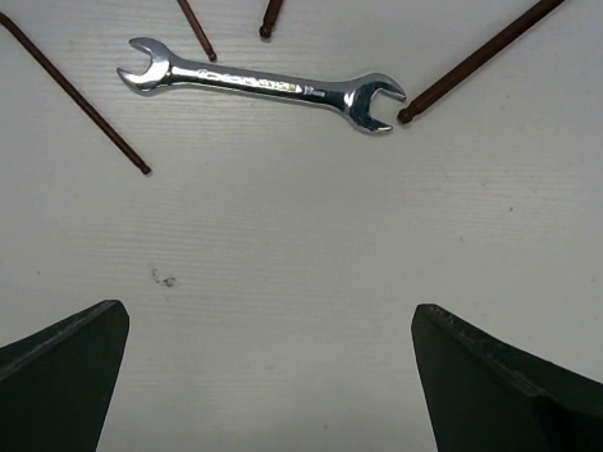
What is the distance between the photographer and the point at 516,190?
338mm

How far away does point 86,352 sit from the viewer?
119mm

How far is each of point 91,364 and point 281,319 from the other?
0.210 meters

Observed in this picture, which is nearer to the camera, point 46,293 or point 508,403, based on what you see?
point 508,403

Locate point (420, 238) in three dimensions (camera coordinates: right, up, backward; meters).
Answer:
(0.079, -0.009, -0.333)

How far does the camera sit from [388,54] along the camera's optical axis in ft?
1.092

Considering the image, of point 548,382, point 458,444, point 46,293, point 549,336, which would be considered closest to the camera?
point 548,382

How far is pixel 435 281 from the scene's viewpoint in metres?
0.334

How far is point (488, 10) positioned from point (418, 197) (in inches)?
5.15

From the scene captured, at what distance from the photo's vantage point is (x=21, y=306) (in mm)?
314

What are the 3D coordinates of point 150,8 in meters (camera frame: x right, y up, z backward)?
(-0.096, 0.138, -0.322)

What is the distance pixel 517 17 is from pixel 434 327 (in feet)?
0.937

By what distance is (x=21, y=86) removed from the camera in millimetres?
316

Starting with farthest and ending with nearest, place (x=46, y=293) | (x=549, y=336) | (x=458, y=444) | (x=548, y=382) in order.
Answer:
(x=549, y=336), (x=46, y=293), (x=458, y=444), (x=548, y=382)

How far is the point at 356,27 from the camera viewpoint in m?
0.331

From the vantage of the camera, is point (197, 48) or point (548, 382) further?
point (197, 48)

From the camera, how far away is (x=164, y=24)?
32.3 centimetres

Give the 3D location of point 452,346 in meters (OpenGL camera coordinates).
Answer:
(0.035, -0.028, -0.117)

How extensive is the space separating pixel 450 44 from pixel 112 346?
11.50 inches

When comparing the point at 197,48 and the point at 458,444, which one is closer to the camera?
the point at 458,444

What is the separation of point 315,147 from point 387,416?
18.5 cm

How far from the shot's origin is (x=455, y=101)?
0.336 meters

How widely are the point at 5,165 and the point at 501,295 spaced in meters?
0.335
